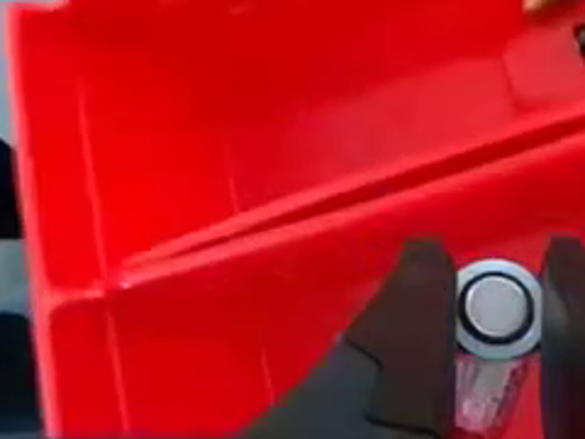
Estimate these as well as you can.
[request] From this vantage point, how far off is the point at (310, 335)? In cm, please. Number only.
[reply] 32.4
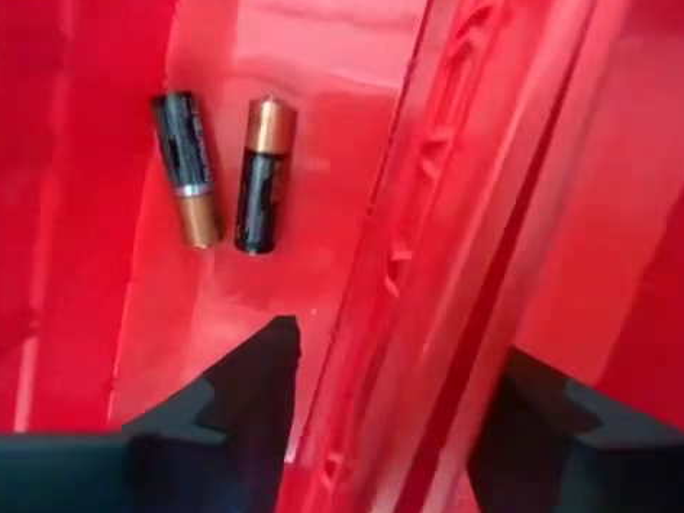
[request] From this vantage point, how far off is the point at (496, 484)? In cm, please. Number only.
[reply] 8.1
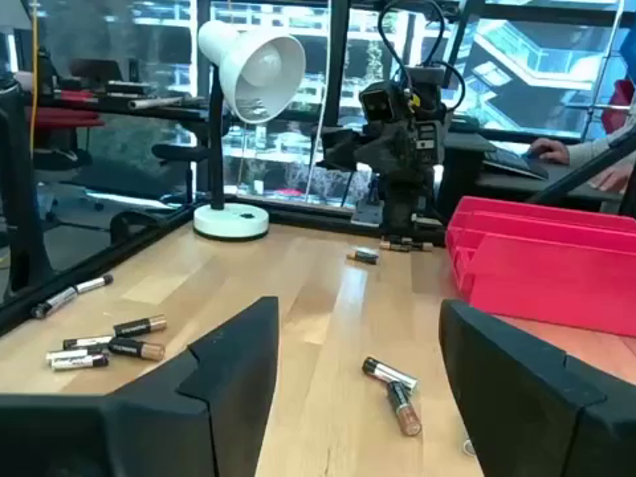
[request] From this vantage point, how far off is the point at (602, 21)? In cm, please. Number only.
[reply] 265.3
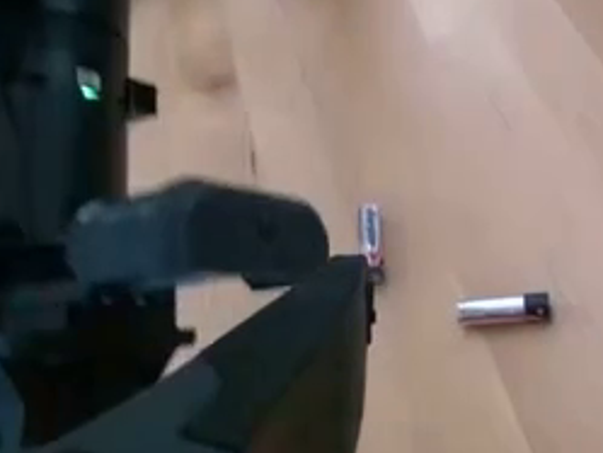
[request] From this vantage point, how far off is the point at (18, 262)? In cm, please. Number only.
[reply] 22.3
